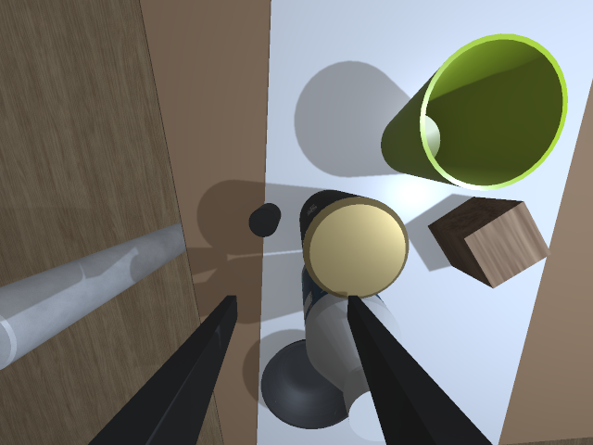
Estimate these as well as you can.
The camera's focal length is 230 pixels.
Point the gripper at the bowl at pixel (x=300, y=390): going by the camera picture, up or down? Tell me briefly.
Down from the camera's view.
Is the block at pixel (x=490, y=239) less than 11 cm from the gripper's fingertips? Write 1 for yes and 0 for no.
0
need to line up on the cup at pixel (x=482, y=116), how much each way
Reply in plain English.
15.8 cm right and 12.6 cm up to line up with the cup at pixel (x=482, y=116).
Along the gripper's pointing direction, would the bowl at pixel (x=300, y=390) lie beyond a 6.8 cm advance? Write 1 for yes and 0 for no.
1
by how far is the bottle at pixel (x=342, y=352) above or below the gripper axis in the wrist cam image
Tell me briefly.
A correction of 2.2 cm down.
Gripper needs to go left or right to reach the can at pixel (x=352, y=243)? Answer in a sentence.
The answer is right.
